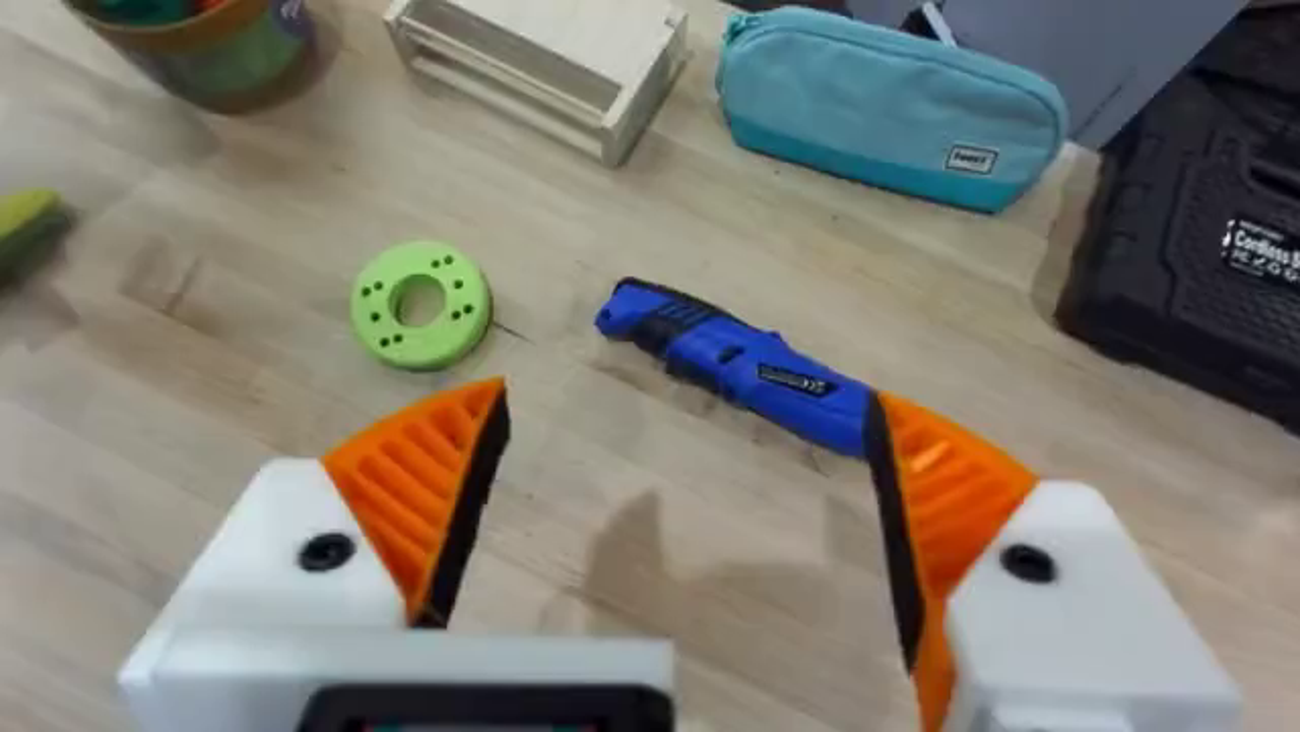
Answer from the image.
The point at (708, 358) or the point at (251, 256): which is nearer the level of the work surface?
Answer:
point at (251, 256)
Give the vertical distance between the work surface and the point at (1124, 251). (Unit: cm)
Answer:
6.1
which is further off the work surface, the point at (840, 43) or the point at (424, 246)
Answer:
point at (840, 43)
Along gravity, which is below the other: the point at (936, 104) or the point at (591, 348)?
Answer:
point at (591, 348)
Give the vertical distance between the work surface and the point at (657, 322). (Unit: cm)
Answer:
4.0
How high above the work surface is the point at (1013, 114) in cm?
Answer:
7.3
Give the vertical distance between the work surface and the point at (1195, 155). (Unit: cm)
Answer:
6.1
